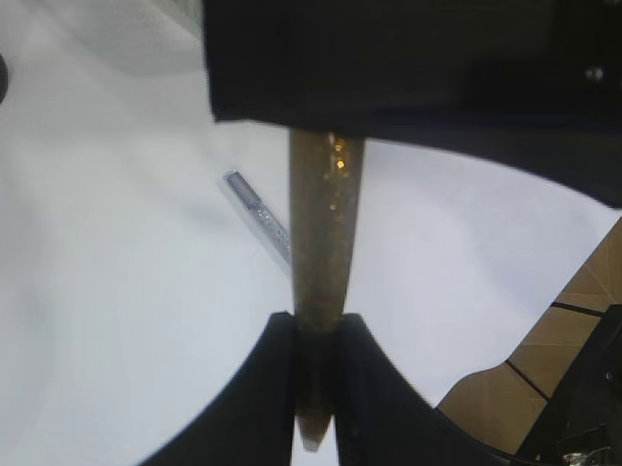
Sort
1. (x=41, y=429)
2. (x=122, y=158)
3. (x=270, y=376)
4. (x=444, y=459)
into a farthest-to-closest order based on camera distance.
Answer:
(x=122, y=158), (x=41, y=429), (x=270, y=376), (x=444, y=459)

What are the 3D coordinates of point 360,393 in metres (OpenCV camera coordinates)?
(0.008, 0.027, 0.085)

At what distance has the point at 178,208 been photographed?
1.326ft

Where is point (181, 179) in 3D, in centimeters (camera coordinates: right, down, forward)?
(-10.6, -4.4, 40.8)

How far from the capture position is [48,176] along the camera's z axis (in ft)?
1.237

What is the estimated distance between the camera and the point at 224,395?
0.084 meters

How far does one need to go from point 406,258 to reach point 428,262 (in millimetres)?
24

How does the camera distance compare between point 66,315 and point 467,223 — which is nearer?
point 66,315

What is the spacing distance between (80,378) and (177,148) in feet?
0.618

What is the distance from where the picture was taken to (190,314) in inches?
15.58

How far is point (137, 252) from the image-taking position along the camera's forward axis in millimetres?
390

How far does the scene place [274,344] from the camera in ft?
0.331

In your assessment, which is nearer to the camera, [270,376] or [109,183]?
[270,376]

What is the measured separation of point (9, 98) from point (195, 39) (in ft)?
0.503

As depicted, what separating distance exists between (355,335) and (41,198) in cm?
34.4

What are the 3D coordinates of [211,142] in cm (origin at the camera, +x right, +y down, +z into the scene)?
(-8.4, -7.7, 42.1)

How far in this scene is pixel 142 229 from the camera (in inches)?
15.48

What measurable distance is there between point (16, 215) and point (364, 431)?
0.369 m

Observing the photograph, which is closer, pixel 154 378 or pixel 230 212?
pixel 154 378

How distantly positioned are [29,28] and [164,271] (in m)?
0.217

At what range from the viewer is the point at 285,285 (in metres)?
0.424

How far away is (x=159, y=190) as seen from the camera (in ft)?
1.316

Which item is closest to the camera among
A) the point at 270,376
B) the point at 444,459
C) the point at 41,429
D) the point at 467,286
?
the point at 444,459
